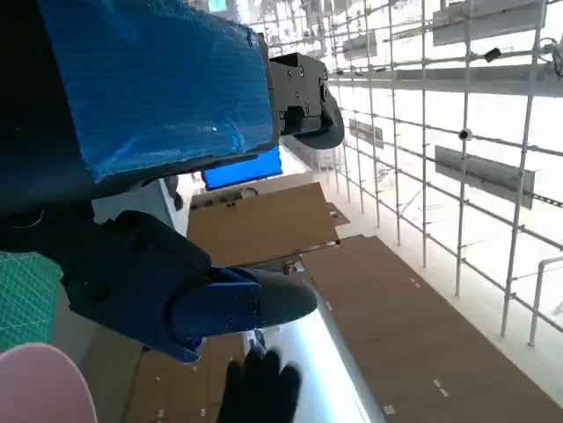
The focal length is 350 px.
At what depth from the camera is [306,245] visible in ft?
10.457

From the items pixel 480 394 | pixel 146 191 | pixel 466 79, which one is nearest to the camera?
pixel 146 191

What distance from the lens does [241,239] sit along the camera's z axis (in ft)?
10.938

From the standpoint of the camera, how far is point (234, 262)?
319.0 cm

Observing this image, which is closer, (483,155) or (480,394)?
(480,394)

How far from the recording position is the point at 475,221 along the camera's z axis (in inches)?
116.43

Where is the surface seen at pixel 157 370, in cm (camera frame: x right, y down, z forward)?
(-85.6, 109.5, 239.4)

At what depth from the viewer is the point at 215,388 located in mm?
2217

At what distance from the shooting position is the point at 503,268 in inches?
106.53

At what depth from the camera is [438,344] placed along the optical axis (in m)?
2.137

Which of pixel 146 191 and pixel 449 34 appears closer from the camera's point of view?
pixel 146 191

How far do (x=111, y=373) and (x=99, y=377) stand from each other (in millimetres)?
152

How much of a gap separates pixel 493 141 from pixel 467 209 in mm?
682

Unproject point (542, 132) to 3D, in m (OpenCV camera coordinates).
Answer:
(1.703, -0.526, 2.220)

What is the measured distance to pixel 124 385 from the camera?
219.1 centimetres

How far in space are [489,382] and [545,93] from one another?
5.714 ft

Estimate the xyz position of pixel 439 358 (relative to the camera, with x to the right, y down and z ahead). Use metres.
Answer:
(0.949, 0.862, 2.043)

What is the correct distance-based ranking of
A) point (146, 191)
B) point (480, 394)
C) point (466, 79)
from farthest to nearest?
point (466, 79) → point (480, 394) → point (146, 191)

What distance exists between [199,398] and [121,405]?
18.29 inches

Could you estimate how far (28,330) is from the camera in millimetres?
420

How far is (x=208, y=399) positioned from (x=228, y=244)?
146.9 centimetres

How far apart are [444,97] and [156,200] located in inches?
111.01

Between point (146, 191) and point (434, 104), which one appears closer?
point (146, 191)
